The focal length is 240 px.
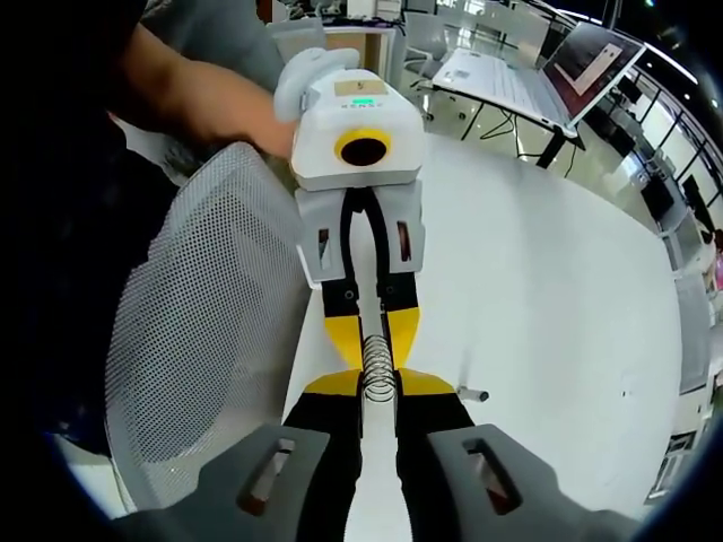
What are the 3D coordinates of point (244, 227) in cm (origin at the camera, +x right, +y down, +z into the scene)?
(-12.8, -3.9, 21.6)

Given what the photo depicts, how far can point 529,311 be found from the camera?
0.280 m

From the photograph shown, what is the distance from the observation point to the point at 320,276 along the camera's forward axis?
14.3 cm

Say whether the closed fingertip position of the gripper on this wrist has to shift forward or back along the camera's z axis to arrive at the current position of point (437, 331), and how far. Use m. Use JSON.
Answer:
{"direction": "forward", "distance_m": 0.143}

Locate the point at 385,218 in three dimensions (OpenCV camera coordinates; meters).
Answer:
(0.009, -0.029, 0.144)

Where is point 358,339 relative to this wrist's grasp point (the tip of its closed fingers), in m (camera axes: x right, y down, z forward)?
(-0.012, -0.017, 0.016)

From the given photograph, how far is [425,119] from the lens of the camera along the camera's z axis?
1.723 metres

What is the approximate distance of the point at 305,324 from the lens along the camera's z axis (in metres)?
0.269

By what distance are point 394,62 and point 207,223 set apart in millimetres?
2097

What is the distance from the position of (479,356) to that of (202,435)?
13.54 inches

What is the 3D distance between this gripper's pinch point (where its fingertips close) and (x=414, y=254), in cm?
7.5

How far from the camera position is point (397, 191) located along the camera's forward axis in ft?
0.475

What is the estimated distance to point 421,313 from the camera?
0.912 feet

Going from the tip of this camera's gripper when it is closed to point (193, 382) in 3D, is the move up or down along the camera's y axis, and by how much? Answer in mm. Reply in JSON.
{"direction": "down", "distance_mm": 59}

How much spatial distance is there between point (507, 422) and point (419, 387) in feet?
0.816

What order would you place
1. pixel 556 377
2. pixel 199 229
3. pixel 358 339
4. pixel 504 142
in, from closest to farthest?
pixel 358 339
pixel 199 229
pixel 556 377
pixel 504 142

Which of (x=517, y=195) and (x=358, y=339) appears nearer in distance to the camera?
(x=358, y=339)

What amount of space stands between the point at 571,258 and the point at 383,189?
1.302 ft

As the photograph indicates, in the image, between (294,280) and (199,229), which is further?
(294,280)

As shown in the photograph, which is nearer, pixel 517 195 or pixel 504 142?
pixel 517 195

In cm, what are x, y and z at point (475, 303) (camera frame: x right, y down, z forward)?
(13.4, 4.8, 28.5)

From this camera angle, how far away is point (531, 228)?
0.340 meters

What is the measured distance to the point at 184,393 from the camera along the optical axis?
0.528 ft

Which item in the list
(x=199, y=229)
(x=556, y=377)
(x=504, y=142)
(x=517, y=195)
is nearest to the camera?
(x=199, y=229)

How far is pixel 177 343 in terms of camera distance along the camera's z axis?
161mm

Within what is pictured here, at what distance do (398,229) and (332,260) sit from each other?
4.4 centimetres

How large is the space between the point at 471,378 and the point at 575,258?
0.307 meters
